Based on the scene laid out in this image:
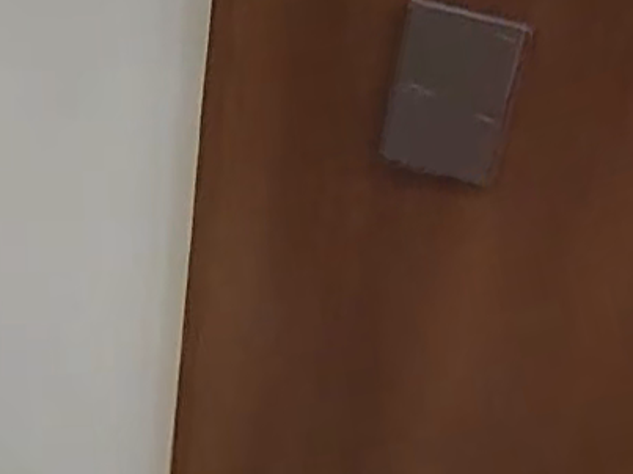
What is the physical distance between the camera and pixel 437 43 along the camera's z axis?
599 mm

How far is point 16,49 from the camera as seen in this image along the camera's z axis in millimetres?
1067

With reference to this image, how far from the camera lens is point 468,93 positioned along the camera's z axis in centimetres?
59.8

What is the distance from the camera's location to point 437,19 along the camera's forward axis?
59.2 centimetres

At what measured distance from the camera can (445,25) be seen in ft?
1.94
